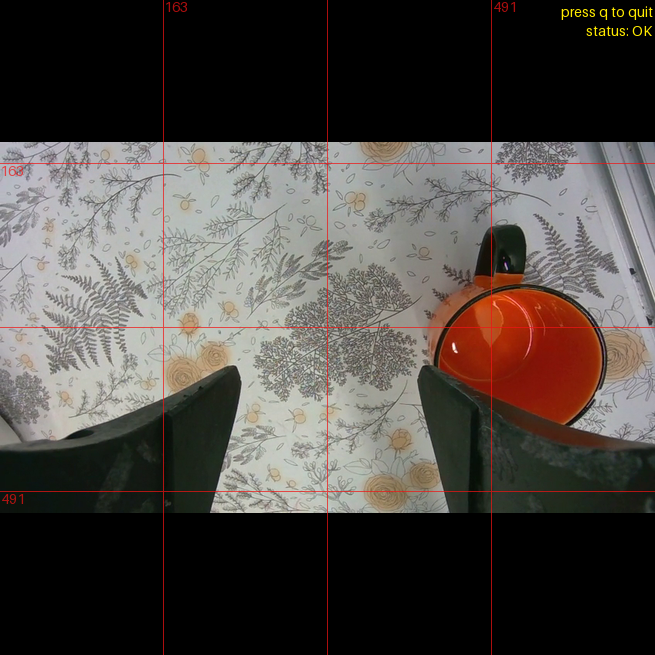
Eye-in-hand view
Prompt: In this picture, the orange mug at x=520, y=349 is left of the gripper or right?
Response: right

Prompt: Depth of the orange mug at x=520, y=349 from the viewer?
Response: approx. 10.0 inches

